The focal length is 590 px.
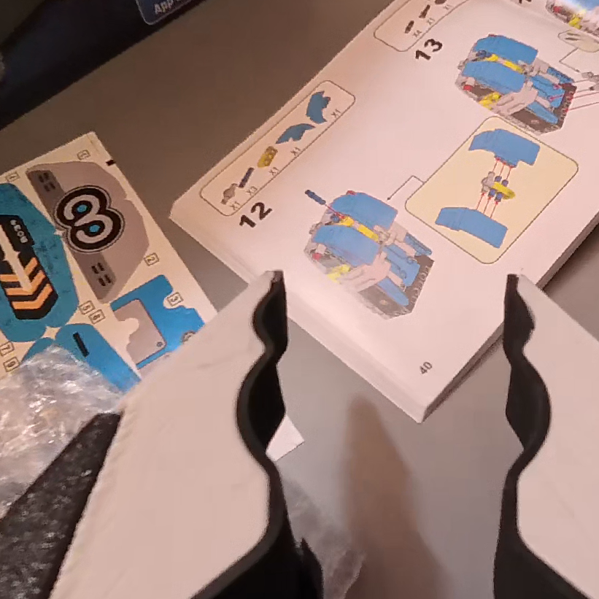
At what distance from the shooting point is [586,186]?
0.19 m

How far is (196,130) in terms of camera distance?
26.1 centimetres

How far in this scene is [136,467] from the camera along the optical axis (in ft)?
0.28

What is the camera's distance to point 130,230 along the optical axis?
0.24 meters

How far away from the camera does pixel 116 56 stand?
0.30m

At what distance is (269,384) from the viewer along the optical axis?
103 mm

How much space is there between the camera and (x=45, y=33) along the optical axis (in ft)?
0.88

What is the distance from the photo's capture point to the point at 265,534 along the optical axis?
7.2 cm
